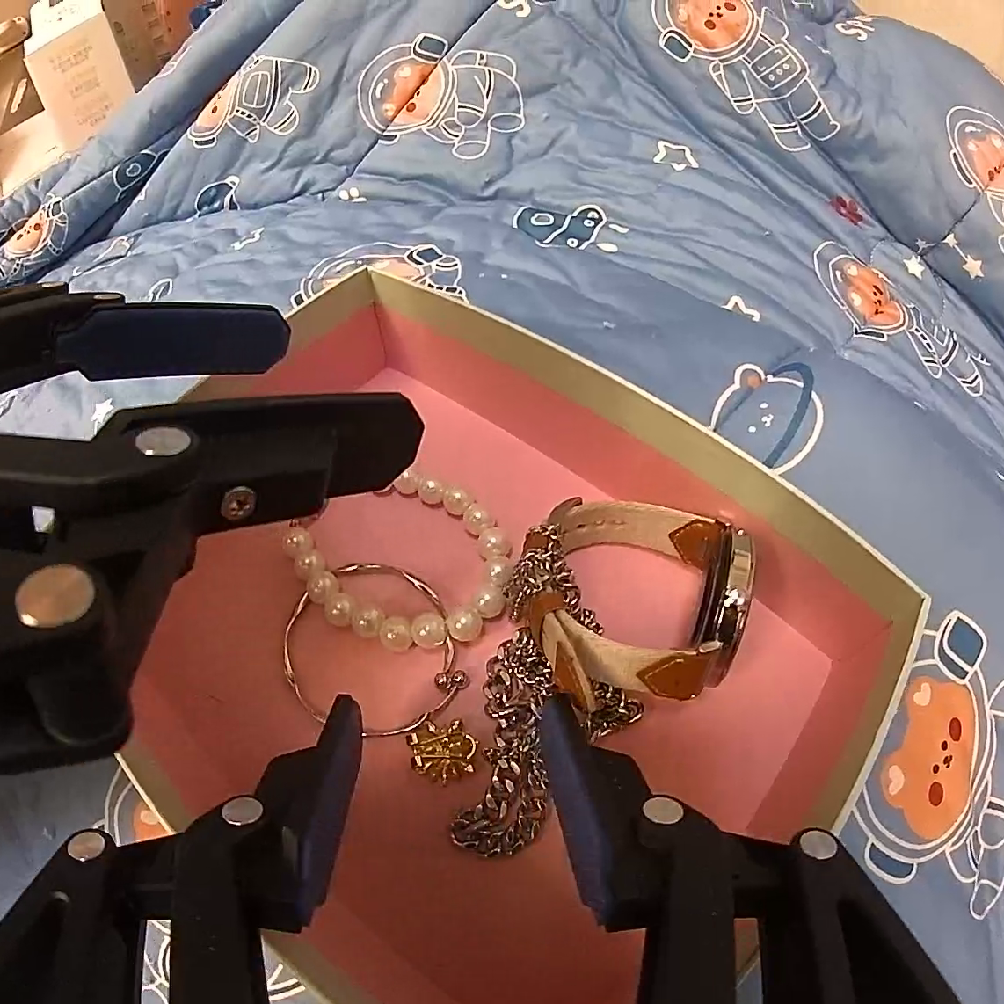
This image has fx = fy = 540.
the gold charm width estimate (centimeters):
1.7
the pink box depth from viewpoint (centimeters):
10.9
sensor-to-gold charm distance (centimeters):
13.4
